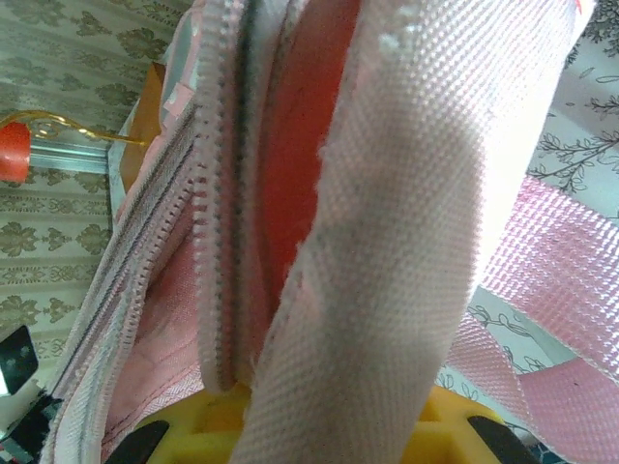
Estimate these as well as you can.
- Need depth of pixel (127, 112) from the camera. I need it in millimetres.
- 731 mm
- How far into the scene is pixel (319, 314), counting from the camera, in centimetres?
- 5 cm
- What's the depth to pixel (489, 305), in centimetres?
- 20 cm
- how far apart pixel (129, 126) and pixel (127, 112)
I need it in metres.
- 0.06 m
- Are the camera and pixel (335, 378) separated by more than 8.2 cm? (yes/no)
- no
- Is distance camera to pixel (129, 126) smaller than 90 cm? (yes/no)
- yes
